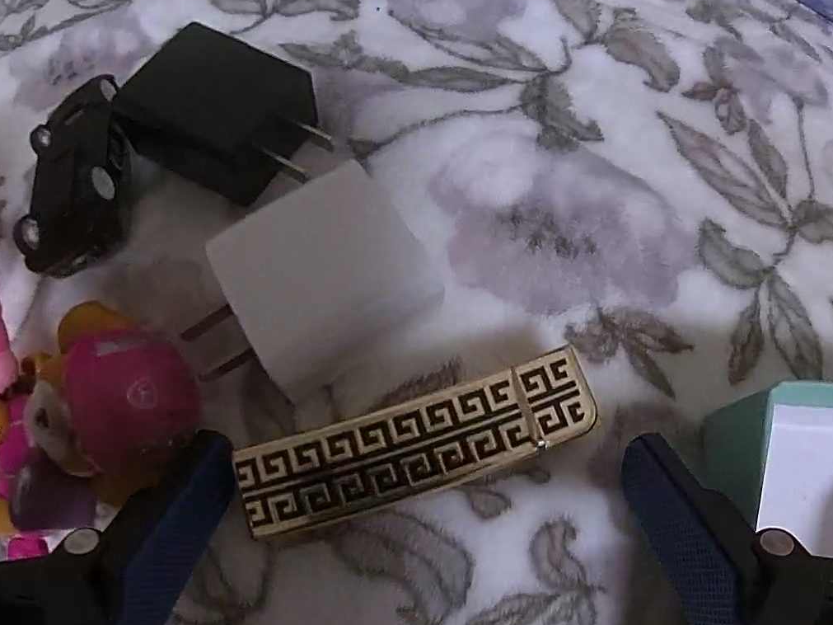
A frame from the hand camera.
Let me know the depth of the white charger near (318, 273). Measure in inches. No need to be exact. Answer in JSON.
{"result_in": 4}

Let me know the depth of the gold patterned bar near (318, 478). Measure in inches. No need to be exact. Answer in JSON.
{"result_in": 4}

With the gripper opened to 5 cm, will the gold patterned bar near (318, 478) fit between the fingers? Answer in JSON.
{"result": true}

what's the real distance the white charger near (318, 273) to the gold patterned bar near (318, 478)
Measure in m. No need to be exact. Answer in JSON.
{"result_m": 0.04}

